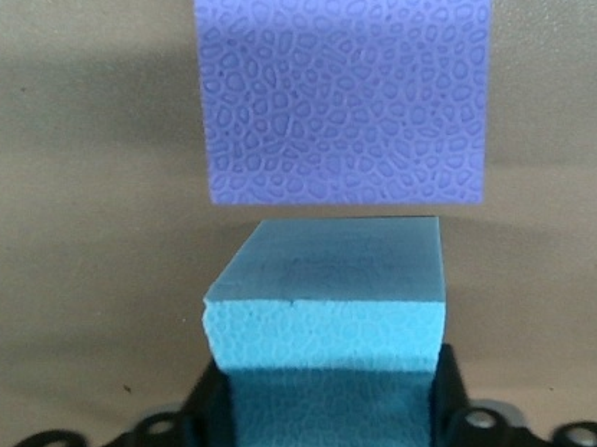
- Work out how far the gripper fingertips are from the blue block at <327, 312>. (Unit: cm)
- 4.4 centimetres
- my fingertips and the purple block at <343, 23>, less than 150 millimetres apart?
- yes
